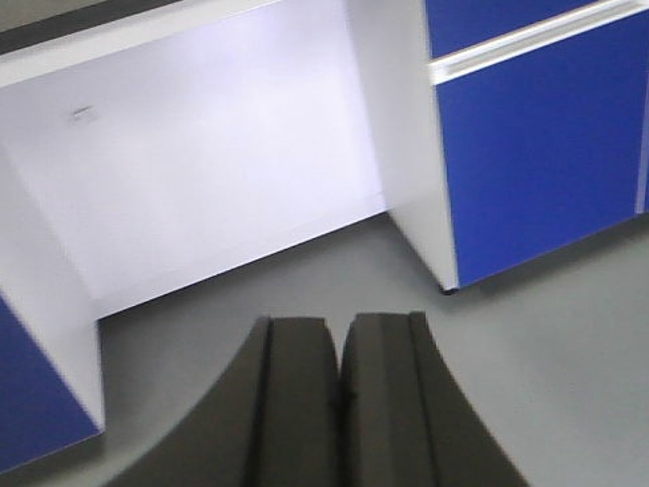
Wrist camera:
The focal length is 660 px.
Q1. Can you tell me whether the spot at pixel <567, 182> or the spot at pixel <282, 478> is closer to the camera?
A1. spot at pixel <282, 478>

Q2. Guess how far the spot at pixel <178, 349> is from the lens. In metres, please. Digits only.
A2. 1.307

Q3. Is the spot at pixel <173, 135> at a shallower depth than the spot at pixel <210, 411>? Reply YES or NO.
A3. NO.

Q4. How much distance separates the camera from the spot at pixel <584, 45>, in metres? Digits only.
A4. 0.960

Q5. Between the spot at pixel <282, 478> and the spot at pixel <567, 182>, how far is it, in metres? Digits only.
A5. 1.126

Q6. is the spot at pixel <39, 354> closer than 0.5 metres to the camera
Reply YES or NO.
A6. NO.

